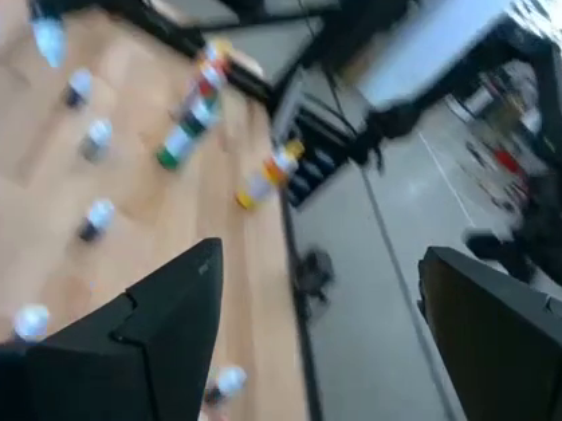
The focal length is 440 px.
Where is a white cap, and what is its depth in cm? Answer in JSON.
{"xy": [34, 315], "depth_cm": 28.4}
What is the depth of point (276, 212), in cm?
58.6
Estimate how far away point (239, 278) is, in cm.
46.5
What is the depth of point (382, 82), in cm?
375.0
